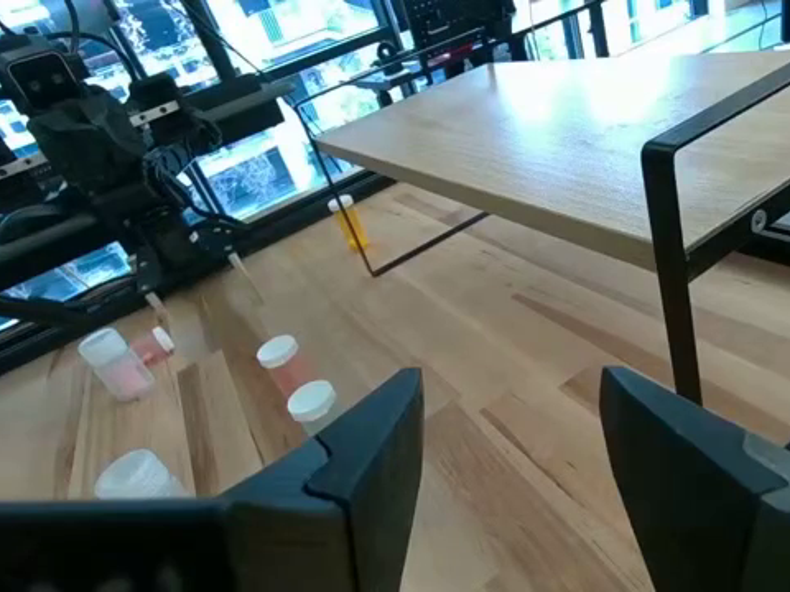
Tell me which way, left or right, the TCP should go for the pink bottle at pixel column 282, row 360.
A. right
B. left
B.
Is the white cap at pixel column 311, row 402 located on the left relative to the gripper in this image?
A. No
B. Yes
B.
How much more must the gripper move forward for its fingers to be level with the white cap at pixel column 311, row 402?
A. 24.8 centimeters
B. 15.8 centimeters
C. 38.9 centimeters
B.
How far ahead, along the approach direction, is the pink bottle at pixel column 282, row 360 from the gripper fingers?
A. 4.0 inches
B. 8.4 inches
B.
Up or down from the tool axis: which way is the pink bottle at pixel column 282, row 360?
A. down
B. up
A.
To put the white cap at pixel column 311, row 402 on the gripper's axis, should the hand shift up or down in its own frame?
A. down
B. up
A.
